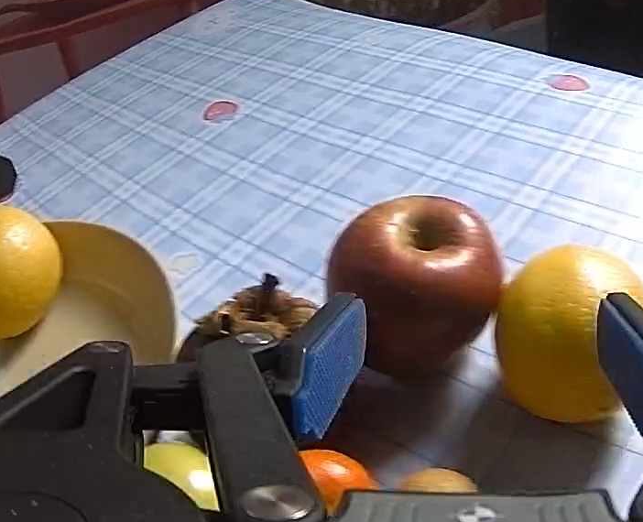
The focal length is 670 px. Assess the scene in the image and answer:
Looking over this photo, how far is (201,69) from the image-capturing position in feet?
1.61

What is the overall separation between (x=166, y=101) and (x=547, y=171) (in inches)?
10.41

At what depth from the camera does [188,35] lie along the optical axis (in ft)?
1.81

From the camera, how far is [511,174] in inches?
12.93

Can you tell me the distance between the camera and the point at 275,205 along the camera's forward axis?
13.60 inches

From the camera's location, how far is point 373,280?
0.725ft

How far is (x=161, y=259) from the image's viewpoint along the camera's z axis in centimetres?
32.9

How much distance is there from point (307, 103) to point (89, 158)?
0.464ft

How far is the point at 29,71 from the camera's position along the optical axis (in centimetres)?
87.4

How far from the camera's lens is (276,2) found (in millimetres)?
590

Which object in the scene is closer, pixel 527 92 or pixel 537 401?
pixel 537 401

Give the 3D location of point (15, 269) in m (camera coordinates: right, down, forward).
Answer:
(-0.130, 0.008, 0.276)

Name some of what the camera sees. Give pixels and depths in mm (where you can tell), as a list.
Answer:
- red apple [417, 266]: 217 mm
- yellow-green fruit [184, 467]
- small tan fruit [437, 482]
- lemon [3, 271]: 272 mm
- small tangerine [335, 477]
- dark mangosteen [253, 313]

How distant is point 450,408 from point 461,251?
5.7cm

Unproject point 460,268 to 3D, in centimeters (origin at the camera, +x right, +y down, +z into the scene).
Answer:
(4.4, 0.3, 21.8)

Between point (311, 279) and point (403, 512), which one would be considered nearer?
point (403, 512)

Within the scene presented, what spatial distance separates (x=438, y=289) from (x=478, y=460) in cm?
5.8
